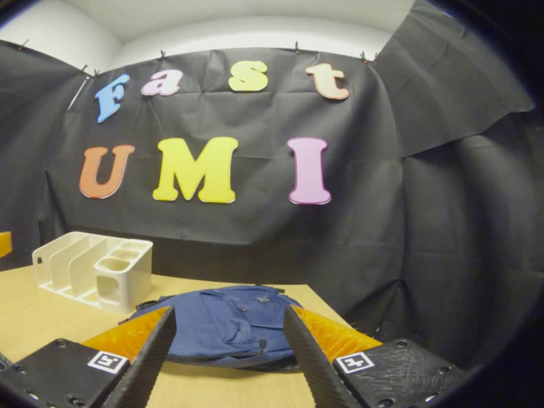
Q1. What depth would a depth sensor at the camera report for the spot at (x=222, y=250)?
A1. Roughly 823 mm

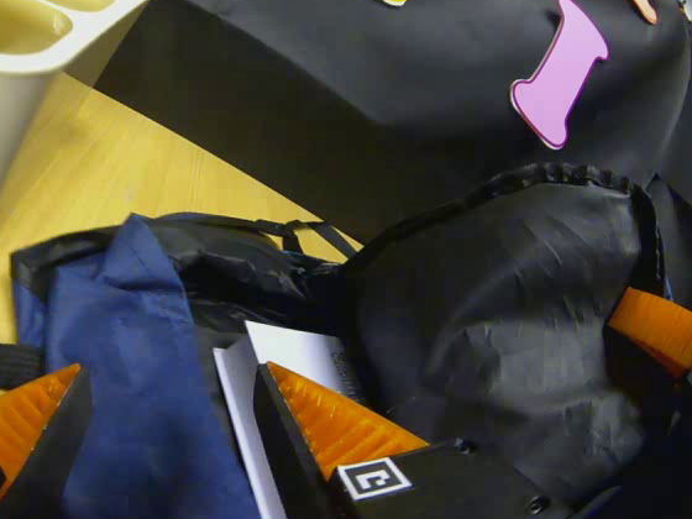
Q2. What depth would a depth sensor at the camera report for the spot at (x=291, y=424)?
A2. Roughly 108 mm

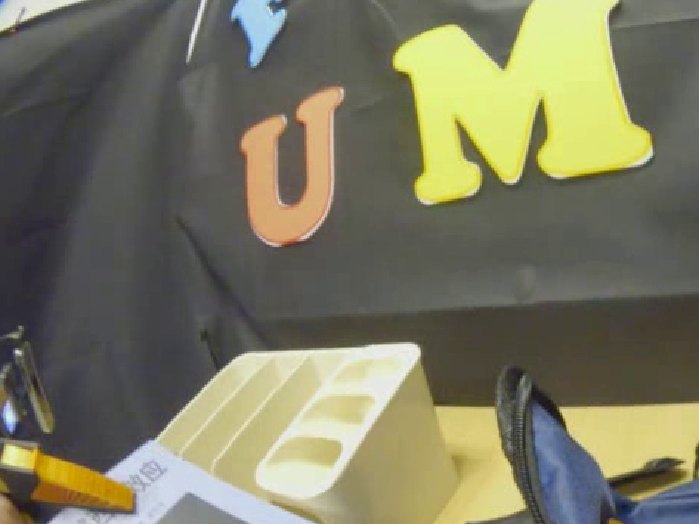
Q3. What depth would a depth sensor at the camera report for the spot at (x=625, y=107)?
A3. Roughly 491 mm

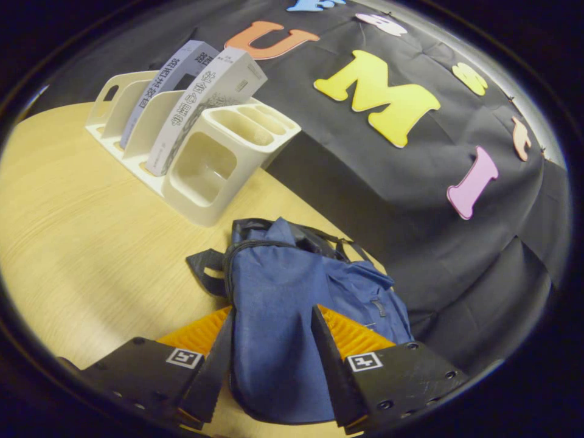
Q4. What depth would a depth sensor at the camera report for the spot at (x=384, y=179)?
A4. Roughly 568 mm

